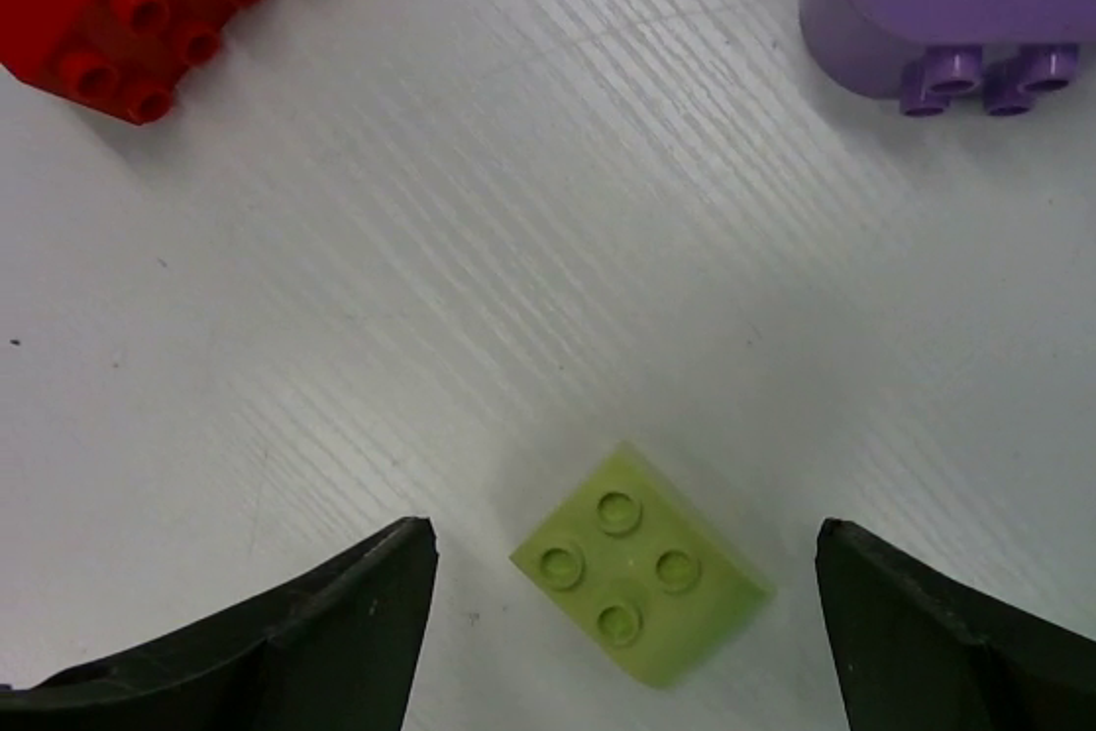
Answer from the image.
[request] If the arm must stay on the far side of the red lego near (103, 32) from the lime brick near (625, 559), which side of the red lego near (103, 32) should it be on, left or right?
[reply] left
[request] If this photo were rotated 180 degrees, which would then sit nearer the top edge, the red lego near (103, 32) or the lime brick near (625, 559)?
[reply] the lime brick
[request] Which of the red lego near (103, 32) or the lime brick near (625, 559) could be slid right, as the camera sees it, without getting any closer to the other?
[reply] the lime brick
